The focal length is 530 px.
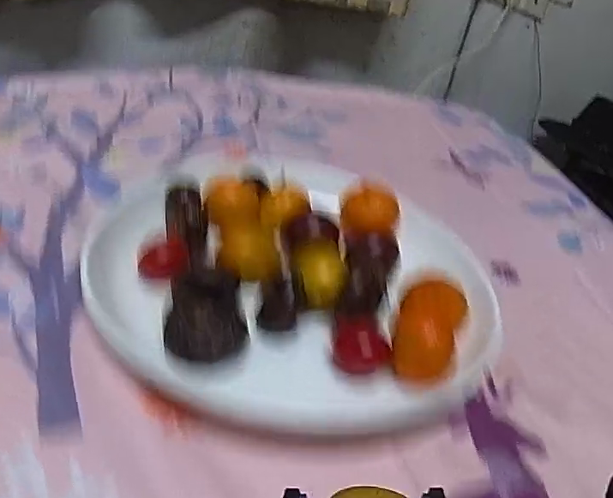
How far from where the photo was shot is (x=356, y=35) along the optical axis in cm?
109.9

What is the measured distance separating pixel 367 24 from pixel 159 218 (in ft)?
2.96

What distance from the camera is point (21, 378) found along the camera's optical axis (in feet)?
0.79

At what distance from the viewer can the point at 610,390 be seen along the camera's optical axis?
318mm

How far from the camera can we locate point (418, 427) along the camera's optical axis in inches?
10.37

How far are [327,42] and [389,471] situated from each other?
1.02 m

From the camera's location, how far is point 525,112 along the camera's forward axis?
1.30 metres

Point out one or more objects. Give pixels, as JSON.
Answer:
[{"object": "white plate", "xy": [283, 394]}]

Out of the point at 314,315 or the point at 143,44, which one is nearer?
the point at 314,315

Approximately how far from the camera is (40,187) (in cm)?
38.5

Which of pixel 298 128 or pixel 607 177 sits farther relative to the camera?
pixel 607 177

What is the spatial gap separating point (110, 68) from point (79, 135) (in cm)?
60.7

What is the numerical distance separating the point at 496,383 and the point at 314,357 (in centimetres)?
11.7

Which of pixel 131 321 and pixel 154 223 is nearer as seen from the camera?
pixel 131 321

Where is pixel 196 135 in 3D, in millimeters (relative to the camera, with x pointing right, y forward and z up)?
(-105, 493, 112)

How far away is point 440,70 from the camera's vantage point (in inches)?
46.68

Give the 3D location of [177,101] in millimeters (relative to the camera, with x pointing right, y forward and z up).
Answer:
(-139, 548, 164)

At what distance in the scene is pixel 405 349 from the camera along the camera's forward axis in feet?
0.87
